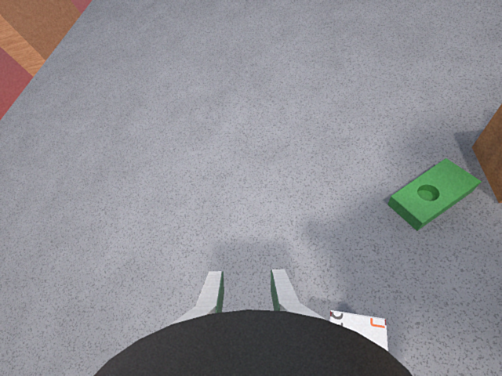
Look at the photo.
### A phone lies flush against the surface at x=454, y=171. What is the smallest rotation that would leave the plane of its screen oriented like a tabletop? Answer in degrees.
0°

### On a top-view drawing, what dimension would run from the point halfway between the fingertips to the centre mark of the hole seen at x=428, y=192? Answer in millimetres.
158 mm

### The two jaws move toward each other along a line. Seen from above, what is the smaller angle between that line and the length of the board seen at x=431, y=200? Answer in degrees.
28°

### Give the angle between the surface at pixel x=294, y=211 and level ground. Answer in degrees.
0°

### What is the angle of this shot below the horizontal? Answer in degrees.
55°

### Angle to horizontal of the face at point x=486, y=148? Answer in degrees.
90°

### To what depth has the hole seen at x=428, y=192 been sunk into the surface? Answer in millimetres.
10 mm

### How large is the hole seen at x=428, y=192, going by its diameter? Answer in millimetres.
16 mm

